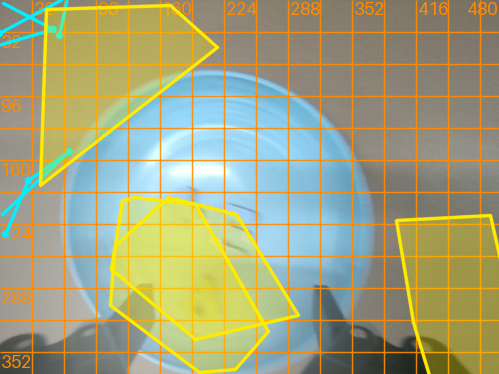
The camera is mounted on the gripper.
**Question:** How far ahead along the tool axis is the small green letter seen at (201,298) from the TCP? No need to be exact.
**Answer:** 2 inches

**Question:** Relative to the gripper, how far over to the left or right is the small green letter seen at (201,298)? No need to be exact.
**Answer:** 1 inch left

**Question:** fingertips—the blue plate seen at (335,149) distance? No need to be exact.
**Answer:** 4 inches

